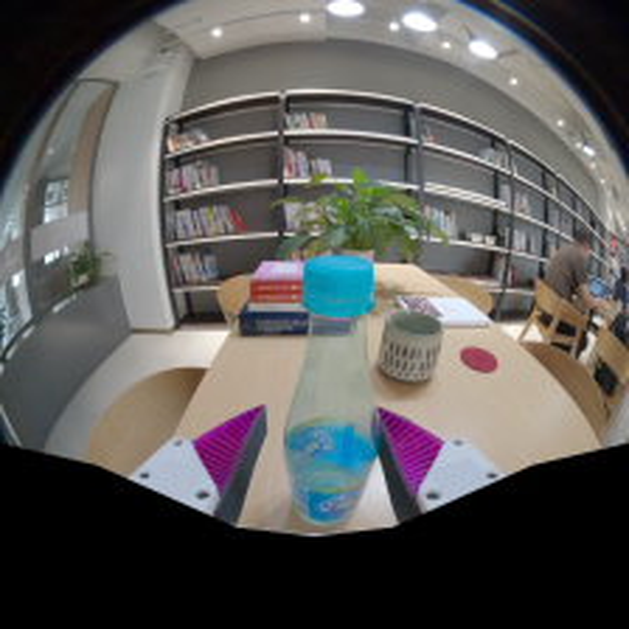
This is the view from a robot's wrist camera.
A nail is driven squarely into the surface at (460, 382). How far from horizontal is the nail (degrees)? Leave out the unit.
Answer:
90
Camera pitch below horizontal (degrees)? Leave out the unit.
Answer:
24
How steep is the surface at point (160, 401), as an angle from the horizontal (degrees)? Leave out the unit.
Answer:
61
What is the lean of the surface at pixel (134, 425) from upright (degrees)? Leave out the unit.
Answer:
30
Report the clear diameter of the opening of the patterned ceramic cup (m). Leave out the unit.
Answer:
0.09
